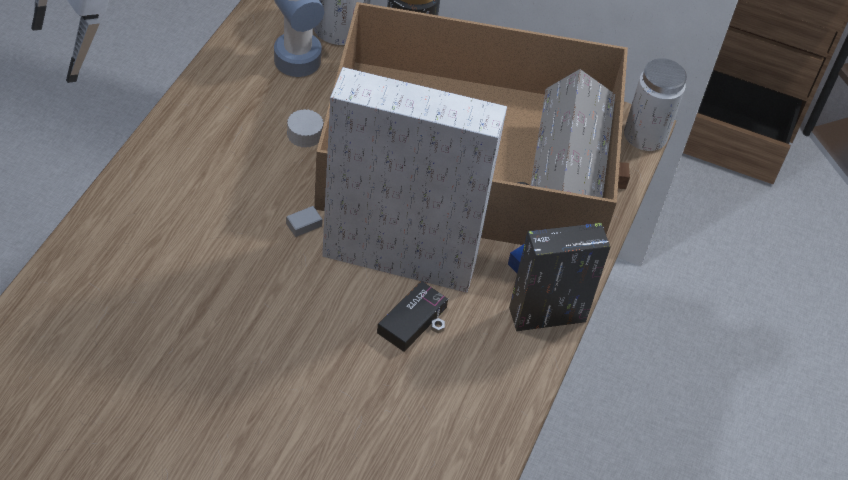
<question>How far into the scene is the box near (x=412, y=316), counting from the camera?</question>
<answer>1.72 m.</answer>
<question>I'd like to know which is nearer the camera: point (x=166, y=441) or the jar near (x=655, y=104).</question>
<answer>Point (x=166, y=441).</answer>
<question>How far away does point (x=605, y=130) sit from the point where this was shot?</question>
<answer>1.87 m.</answer>
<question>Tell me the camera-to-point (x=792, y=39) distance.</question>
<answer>2.88 m.</answer>
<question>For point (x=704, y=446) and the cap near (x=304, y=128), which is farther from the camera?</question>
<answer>Point (x=704, y=446).</answer>
